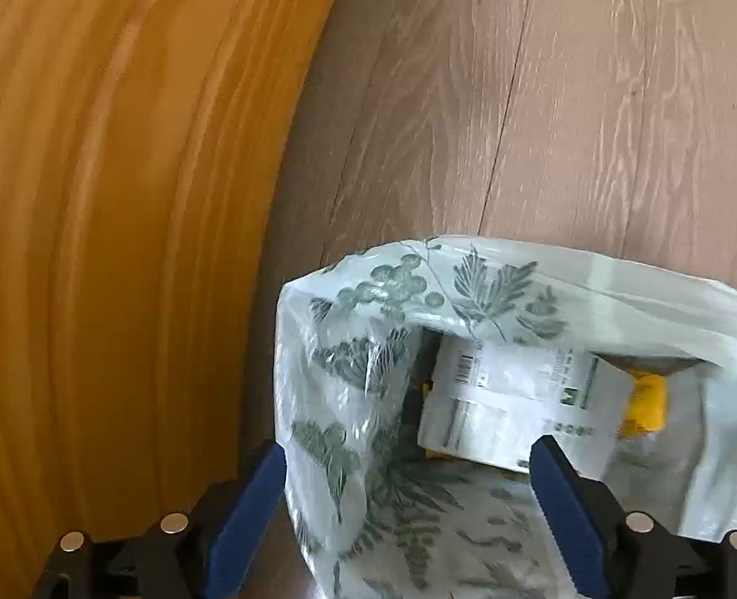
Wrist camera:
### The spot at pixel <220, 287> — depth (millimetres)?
265

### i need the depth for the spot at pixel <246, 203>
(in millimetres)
273

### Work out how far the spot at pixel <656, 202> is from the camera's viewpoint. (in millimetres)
312

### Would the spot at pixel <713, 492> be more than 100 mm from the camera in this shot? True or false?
True

